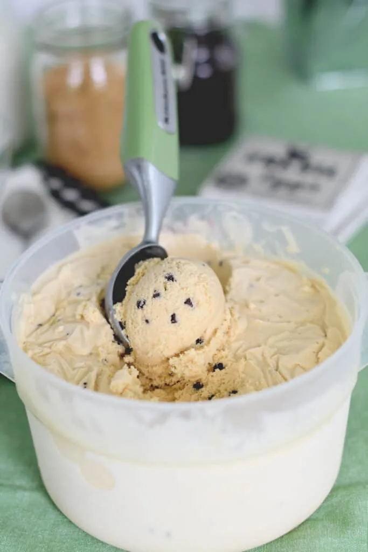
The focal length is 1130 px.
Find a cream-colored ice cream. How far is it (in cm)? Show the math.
Location: (178, 328)
Endpoints: (23, 323), (343, 323)
Size in pixels = 343 - 23 = 320 px
True size ≈ 15.9 cm
Depth = focal length * true size / size in pixels = 1130 * 15.9 / 320 = 56.1 cm
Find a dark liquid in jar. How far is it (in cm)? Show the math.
Location: (207, 87)
Endpoints: (206, 29), (208, 144)
Size in pixels = sqrt((208 - 206)^2 + (144 - 29)^2) = 115 px
True size ≈ 8.7 cm
Depth = focal length * true size / size in pixels = 1130 * 8.7 / 115 = 85.5 cm
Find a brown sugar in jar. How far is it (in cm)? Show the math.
Location: (85, 119)
Endpoints: (79, 56), (91, 186)
Size in pixels = sqrt((91 - 79)^2 + (186 - 56)^2) = 131 px
True size ≈ 9.3 cm
Depth = focal length * true size / size in pixels = 1130 * 9.3 / 131 = 80.2 cm
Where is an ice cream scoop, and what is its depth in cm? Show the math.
Location: (146, 148)
Endpoints: (127, 343), (155, 22)
Size in pixels = sqrt((155 - 127)^2 + (343 - 22)^2) = 322 px
True size ≈ 17.6 cm
Depth = focal length * true size / size in pixels = 1130 * 17.6 / 322 = 61.8 cm
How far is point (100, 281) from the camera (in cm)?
60.9
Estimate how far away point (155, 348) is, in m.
0.555
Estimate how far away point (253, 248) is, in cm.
64.8
